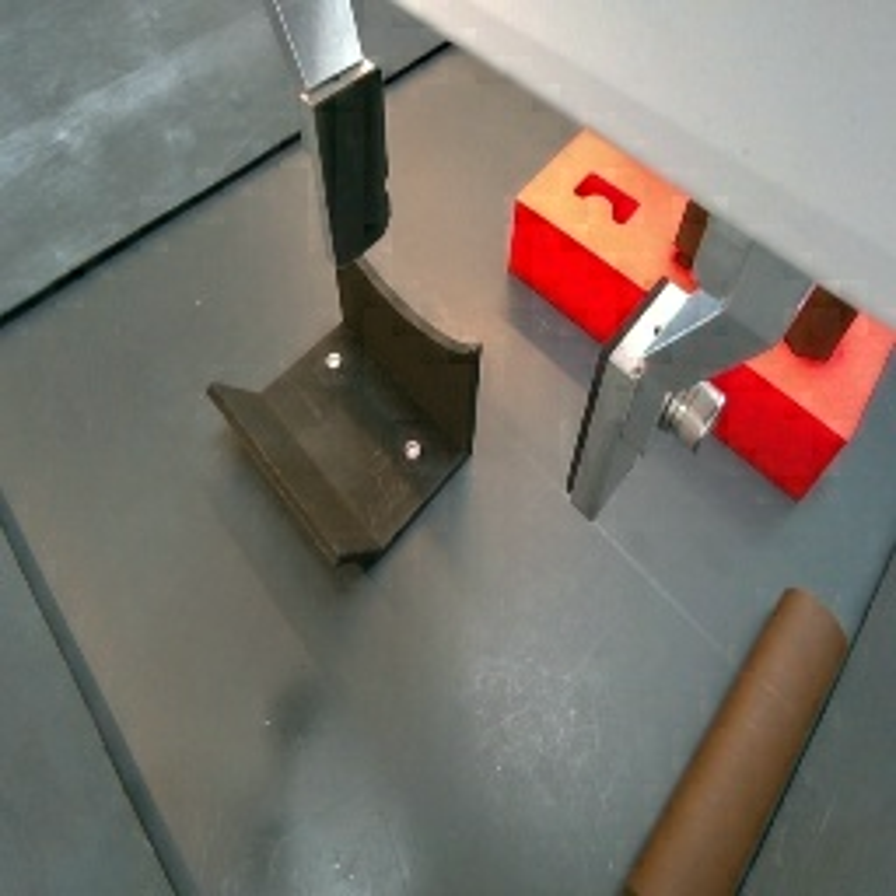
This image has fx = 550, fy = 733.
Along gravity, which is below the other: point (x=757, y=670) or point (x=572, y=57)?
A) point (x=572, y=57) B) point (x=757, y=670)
B) point (x=757, y=670)
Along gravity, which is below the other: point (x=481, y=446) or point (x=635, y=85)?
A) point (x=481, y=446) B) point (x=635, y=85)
A) point (x=481, y=446)
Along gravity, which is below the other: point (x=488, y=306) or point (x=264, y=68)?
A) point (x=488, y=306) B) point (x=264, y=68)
A) point (x=488, y=306)
